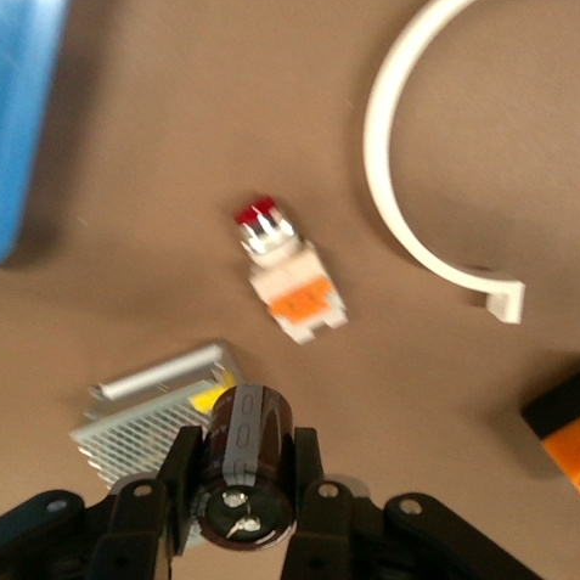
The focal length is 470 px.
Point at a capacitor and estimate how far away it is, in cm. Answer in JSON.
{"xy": [246, 495], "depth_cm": 12.4}
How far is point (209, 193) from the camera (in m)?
0.26
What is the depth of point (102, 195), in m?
0.26
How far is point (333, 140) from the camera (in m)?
0.25
